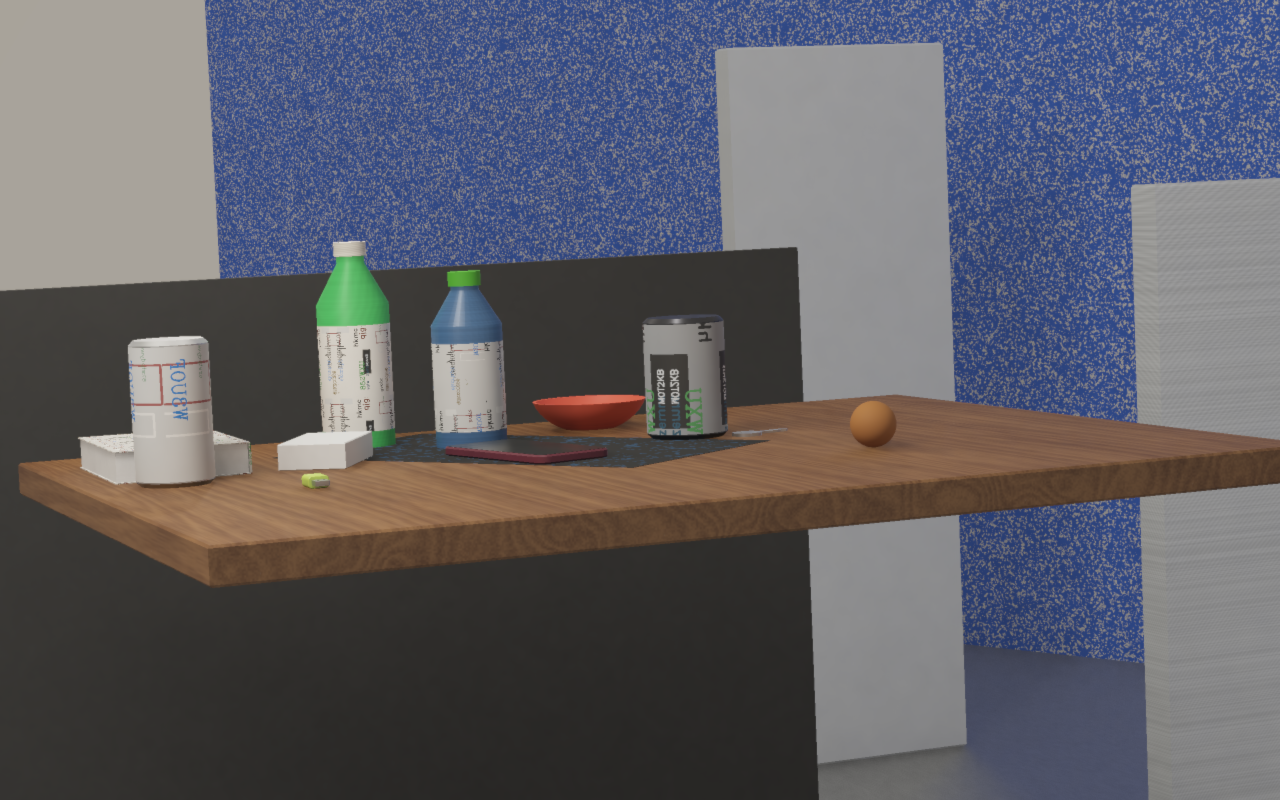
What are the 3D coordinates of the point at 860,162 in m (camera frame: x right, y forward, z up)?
(0.388, 4.916, 0.418)

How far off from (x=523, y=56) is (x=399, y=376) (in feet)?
13.23

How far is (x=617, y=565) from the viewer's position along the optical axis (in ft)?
10.17

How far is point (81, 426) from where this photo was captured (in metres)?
2.86

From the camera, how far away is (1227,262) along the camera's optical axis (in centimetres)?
407.3

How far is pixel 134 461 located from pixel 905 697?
2866 mm

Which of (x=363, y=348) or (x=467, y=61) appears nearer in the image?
(x=363, y=348)

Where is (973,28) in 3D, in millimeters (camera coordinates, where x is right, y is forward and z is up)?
(713, 5974, 794)

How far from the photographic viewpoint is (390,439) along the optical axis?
2606mm

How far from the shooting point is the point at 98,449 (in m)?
2.43

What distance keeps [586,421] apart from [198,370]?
46.9cm

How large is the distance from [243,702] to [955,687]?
233.5 cm

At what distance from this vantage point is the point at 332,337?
2.58 meters

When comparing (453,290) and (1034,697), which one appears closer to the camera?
(453,290)

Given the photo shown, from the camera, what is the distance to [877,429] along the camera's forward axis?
2.38m

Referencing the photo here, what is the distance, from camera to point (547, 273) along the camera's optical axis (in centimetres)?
304.7

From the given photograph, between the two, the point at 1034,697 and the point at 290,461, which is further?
the point at 1034,697
